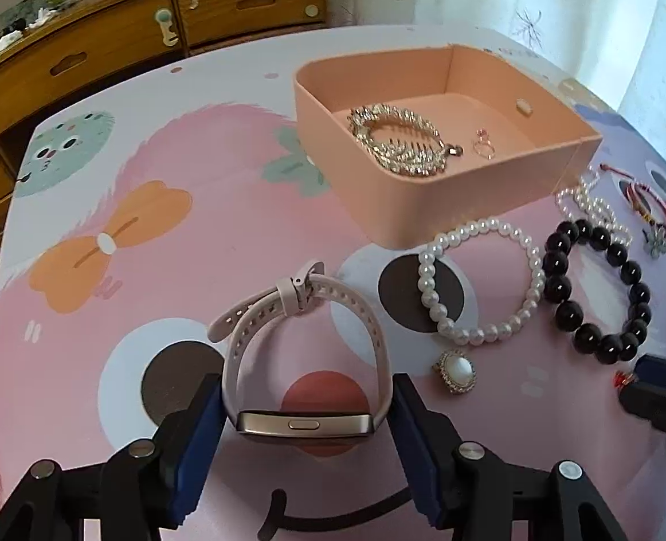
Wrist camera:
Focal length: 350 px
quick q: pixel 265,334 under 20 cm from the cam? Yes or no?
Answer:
yes
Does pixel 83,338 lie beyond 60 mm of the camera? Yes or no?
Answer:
yes
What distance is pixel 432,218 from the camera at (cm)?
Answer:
15.7
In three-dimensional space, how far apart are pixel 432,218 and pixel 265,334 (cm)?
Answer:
9.1
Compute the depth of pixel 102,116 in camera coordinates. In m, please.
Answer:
0.253
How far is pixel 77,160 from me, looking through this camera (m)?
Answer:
0.216
